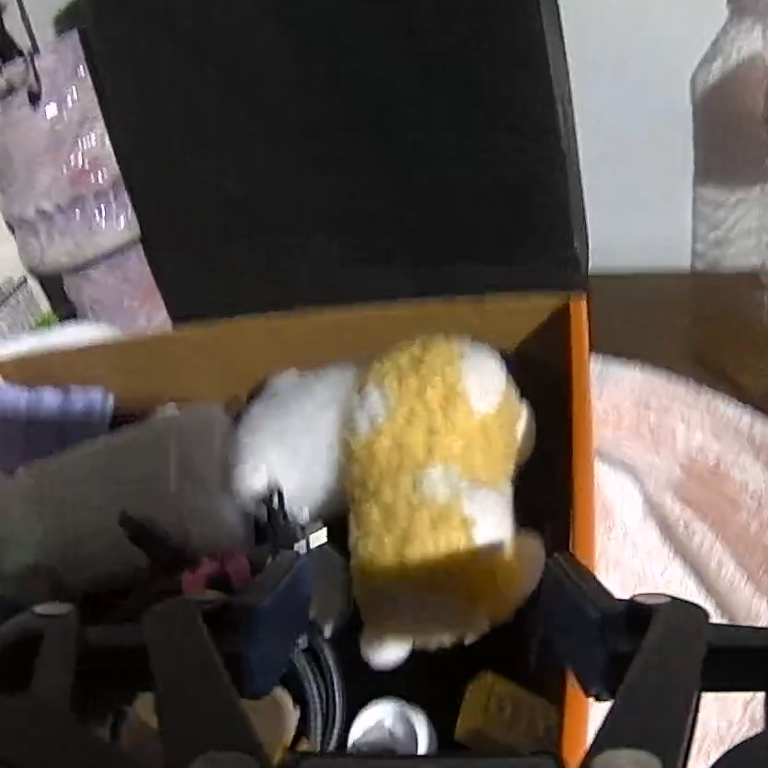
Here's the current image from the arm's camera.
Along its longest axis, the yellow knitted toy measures 3.7 in.
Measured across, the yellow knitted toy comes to 1.9 in.
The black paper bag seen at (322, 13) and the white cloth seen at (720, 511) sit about 10.8 in from each other.
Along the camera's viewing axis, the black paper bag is 11.0 in out.
